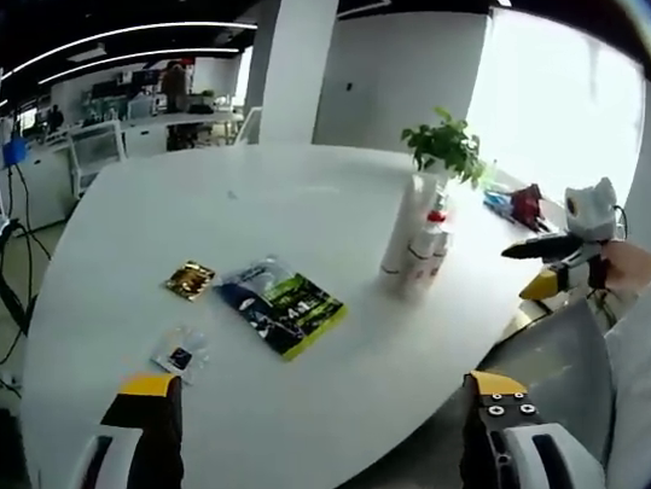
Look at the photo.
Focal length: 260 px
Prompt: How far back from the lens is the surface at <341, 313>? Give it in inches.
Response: 13.1 inches

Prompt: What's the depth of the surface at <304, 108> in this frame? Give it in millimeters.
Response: 2836 millimeters

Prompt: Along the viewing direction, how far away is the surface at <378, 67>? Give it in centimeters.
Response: 272.2 centimeters

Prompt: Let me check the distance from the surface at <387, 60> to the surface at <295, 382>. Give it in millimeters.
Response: 3552 millimeters

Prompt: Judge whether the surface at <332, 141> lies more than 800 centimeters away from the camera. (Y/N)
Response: N

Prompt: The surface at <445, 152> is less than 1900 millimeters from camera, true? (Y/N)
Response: Y

